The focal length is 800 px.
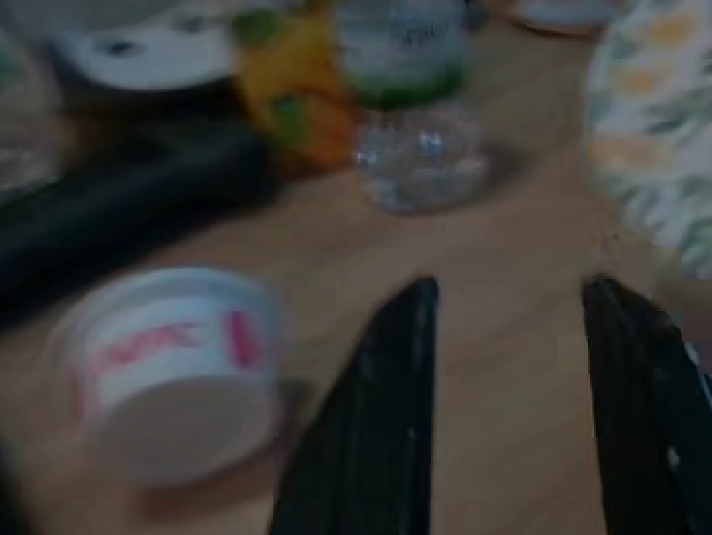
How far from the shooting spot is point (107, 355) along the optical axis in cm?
24.1

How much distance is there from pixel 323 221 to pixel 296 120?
0.051m

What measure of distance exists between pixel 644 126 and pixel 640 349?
0.422 ft

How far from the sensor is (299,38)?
1.197ft

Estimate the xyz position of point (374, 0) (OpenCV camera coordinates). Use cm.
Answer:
(0.8, -11.2, 32.9)

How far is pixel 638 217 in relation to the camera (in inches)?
7.14

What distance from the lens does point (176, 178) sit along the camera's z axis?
0.378 m

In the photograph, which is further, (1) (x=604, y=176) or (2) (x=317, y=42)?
(2) (x=317, y=42)

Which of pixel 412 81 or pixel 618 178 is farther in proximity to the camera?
pixel 412 81

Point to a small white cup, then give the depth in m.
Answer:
[174,370], 0.232 m

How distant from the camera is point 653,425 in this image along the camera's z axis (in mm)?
76

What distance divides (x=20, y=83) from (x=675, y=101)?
0.341 meters

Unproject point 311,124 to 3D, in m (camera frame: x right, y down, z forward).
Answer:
(-0.021, -0.070, 0.394)

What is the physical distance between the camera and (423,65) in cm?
33.7

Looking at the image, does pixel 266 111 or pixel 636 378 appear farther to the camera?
pixel 266 111

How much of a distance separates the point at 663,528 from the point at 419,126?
294 millimetres

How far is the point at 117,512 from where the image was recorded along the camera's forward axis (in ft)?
0.888

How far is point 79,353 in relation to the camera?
0.253 meters
